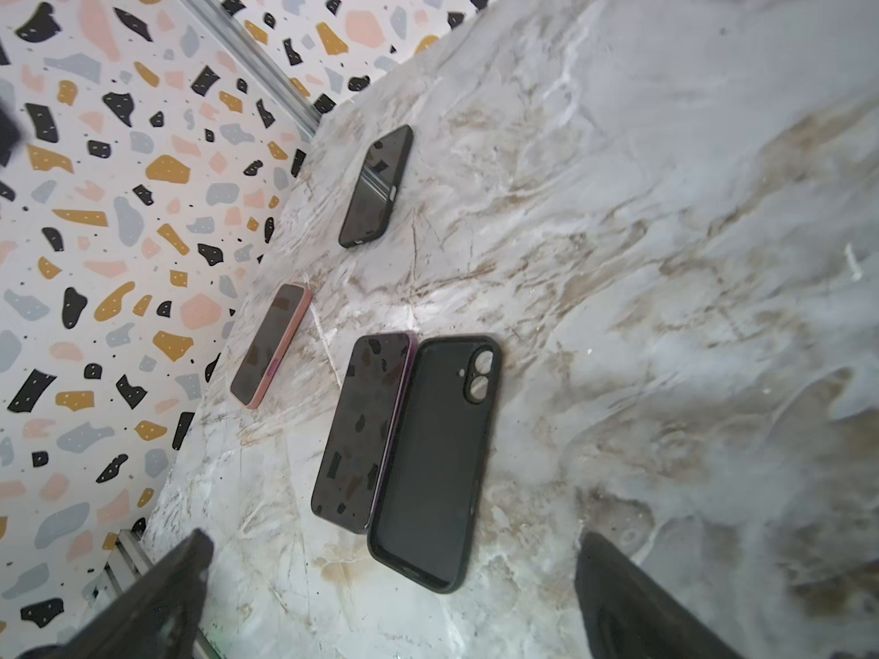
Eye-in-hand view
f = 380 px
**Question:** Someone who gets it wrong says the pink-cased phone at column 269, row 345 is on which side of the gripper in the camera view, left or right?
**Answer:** right

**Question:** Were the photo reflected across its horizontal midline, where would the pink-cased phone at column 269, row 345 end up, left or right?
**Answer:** left

